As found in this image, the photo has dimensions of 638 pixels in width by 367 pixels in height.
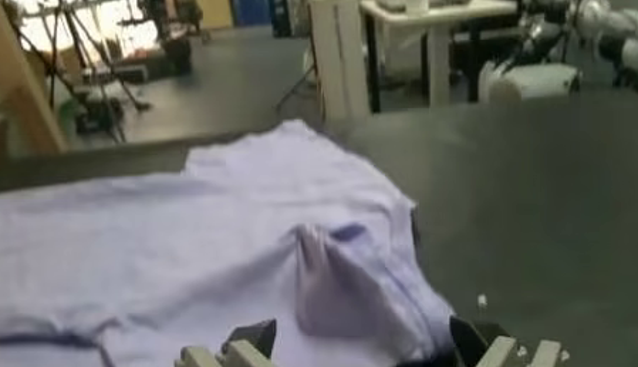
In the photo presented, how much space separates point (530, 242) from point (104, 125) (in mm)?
3793

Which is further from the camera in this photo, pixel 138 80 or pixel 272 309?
pixel 138 80

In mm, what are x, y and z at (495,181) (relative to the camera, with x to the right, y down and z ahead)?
(161, -2, 419)

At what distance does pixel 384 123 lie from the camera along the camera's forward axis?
0.585 m

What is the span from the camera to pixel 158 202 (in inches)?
18.33

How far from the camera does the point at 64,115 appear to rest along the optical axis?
12.793 feet

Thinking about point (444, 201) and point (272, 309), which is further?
point (444, 201)

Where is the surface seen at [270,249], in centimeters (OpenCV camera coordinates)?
(-3.5, 4.9, 34.2)

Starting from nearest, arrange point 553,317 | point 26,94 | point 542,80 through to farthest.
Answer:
1. point 553,317
2. point 26,94
3. point 542,80

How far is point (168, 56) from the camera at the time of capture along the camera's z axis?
202.03 inches

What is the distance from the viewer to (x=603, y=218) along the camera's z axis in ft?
1.136

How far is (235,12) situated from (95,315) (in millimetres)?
7133

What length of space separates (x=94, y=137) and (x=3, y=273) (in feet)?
11.164

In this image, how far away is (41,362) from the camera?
285 millimetres

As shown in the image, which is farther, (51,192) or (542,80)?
(542,80)

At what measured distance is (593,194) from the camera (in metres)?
0.377

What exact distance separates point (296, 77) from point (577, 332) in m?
4.173

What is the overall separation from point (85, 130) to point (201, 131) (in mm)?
972

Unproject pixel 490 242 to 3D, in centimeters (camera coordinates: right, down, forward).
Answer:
(12.8, 4.4, 33.9)

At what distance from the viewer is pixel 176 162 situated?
560mm

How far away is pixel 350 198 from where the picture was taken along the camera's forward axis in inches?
16.59

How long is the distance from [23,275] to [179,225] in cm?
12.6

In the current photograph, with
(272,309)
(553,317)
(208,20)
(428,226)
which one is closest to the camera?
(553,317)
